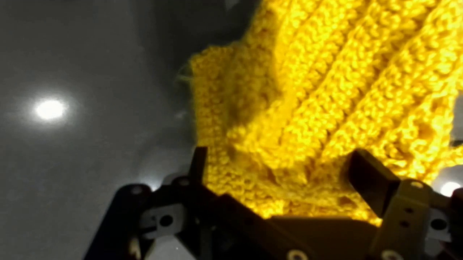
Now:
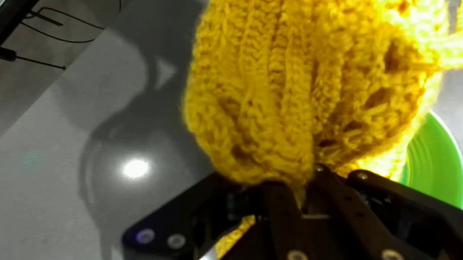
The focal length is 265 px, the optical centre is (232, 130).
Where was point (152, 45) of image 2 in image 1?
out of view
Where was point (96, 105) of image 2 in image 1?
out of view
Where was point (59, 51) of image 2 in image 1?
out of view
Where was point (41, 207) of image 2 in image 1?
[78, 114]
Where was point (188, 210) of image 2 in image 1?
on the gripper
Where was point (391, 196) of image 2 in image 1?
on the gripper
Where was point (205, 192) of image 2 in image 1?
on the gripper
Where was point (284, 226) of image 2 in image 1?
on the gripper
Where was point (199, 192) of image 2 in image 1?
on the gripper
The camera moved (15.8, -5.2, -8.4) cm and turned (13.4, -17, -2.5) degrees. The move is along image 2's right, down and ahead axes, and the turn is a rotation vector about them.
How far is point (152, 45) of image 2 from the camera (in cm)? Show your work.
Match in image 1: out of view, so can't triangulate
Depth by eye: about 24.9 cm
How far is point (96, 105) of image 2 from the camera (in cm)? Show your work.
Match in image 1: out of view, so can't triangulate
Depth by eye: about 26.7 cm
